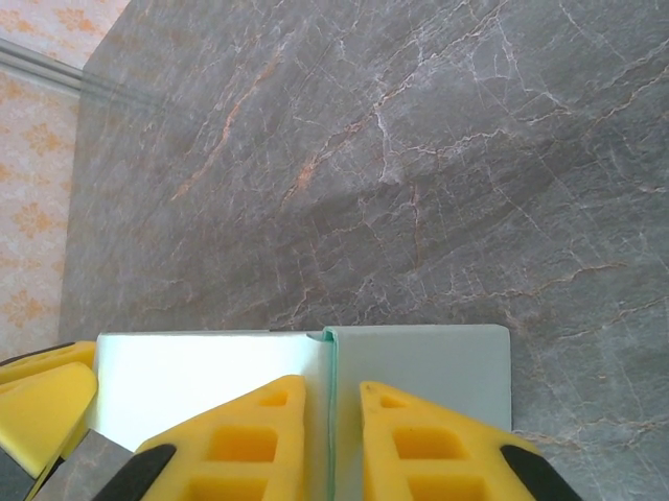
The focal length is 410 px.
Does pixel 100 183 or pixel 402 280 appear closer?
pixel 402 280

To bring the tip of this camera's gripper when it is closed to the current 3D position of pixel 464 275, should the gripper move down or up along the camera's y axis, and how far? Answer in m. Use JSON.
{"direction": "up", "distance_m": 0.024}

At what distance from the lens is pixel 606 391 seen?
129 millimetres

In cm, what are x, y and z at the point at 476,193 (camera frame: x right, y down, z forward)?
(5.5, -2.2, 16.4)

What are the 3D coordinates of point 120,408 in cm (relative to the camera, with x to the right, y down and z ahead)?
(-8.4, 6.2, 15.5)

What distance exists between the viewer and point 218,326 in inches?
11.01

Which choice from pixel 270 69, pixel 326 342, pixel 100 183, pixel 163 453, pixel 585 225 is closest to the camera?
pixel 163 453

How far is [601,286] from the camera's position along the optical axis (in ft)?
0.434

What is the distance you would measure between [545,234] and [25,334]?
76.5 centimetres

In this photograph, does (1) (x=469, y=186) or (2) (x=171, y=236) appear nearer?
(1) (x=469, y=186)

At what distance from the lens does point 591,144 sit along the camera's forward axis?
0.452 ft

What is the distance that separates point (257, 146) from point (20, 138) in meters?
0.628

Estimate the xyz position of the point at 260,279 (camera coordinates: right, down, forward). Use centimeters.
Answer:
(-4.8, 2.0, 25.2)

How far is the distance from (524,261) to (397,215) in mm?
60

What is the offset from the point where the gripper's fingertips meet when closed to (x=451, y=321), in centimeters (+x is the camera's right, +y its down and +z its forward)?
(4.5, -0.5, 7.3)

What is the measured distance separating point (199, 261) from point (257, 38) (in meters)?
0.163

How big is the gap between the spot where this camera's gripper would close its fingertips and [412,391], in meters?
0.022

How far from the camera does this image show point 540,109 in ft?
0.491

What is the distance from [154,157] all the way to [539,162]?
337 millimetres

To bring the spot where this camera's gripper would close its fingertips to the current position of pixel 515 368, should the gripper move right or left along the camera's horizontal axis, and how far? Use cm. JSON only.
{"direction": "right", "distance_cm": 6.4}

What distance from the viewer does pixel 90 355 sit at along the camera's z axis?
0.185 metres

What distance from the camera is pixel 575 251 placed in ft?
0.454

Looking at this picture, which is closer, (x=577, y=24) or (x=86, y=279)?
(x=577, y=24)

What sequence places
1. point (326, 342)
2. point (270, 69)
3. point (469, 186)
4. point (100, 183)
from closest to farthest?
point (326, 342)
point (469, 186)
point (270, 69)
point (100, 183)

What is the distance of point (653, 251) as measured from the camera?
124 mm

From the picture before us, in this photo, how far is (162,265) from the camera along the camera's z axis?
34.3cm

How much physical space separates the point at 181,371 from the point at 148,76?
36.9 centimetres
